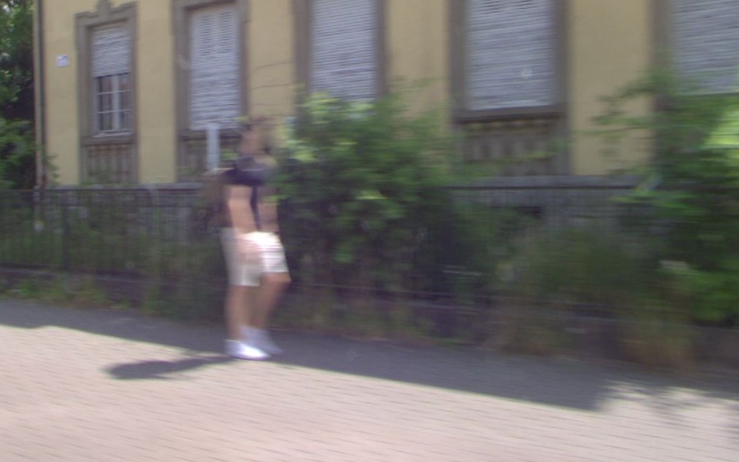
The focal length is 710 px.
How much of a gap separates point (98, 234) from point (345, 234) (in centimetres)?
326

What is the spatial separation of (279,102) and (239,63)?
3.23ft

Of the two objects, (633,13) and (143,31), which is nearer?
(633,13)

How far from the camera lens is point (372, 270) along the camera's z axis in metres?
6.72

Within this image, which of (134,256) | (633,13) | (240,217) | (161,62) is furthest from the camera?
(161,62)

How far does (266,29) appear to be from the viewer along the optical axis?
35.8 feet

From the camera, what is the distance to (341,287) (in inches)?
278

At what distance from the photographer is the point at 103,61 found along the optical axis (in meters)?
12.7

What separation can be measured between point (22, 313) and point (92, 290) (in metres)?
0.77

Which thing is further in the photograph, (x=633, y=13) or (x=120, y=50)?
(x=120, y=50)

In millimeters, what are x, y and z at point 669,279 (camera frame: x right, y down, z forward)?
(2262, 343, 5948)

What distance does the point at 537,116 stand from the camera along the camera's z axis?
9284mm

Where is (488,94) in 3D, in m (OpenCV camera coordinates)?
(1.54, -1.75, 9.71)

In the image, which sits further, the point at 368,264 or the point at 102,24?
the point at 102,24

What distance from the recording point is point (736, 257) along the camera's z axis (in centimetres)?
553

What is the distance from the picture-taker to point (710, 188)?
5.69 m

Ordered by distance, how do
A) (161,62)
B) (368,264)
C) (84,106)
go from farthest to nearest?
(84,106) > (161,62) > (368,264)

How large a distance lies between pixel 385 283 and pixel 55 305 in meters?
3.80

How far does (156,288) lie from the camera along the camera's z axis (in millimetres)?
7194

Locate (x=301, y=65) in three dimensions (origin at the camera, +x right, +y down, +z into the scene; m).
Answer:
(-1.03, -2.42, 10.71)

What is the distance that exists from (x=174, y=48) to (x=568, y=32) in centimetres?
629

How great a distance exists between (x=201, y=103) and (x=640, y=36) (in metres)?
6.62

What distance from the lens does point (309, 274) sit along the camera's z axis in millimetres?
6637
